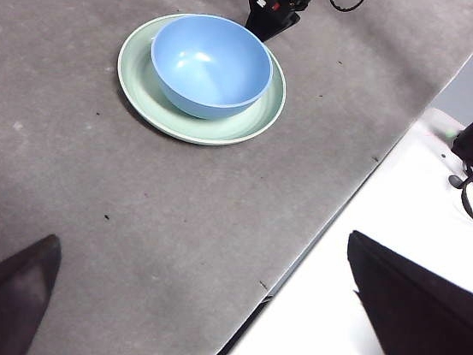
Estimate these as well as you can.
how far left or right do the fingers have to go to be in line with the plate @ x=183, y=120
Roughly is fine. Answer: 0.03m to the left.
How far away along the pointing direction is the bowl @ x=209, y=64 from the gripper fingertips? Roughly is fine. Answer: About 0.40m.
